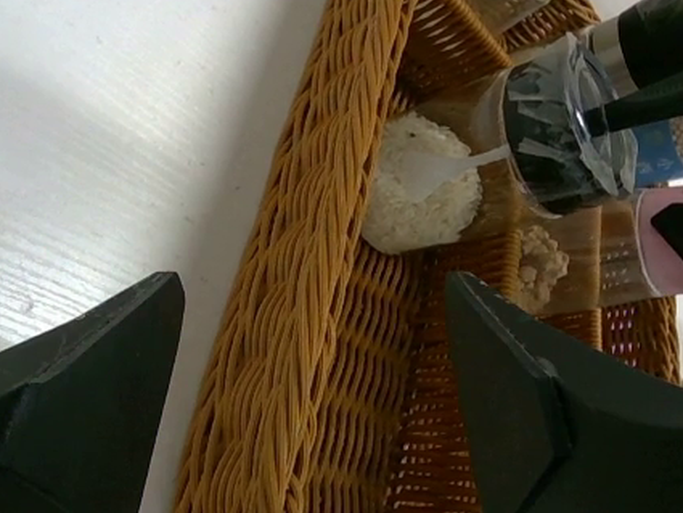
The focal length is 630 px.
depth of the surface at 195,0 (m) = 0.254
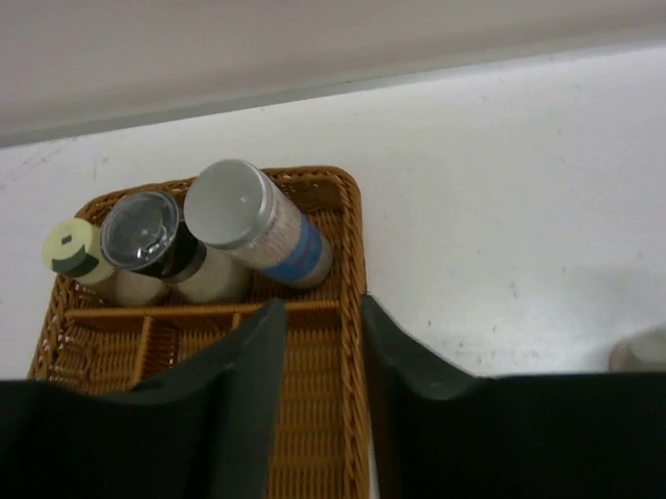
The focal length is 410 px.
depth of the surface at 214,60 (m) = 0.460
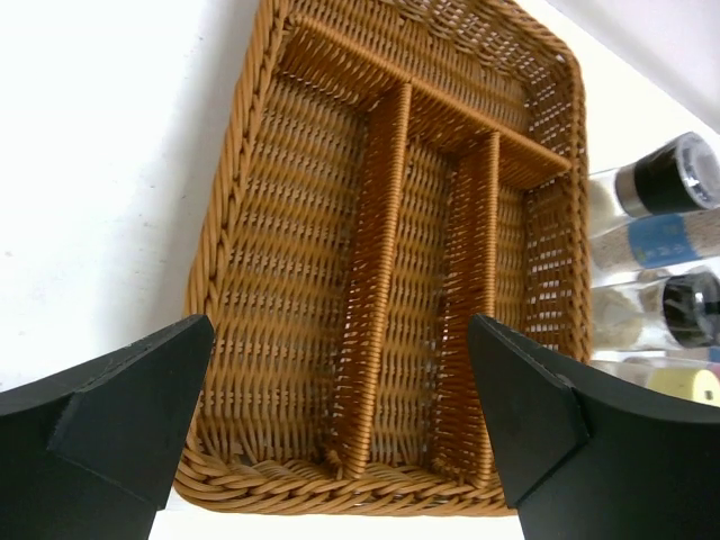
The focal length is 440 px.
depth of the surface at 419,88 (m) = 0.303
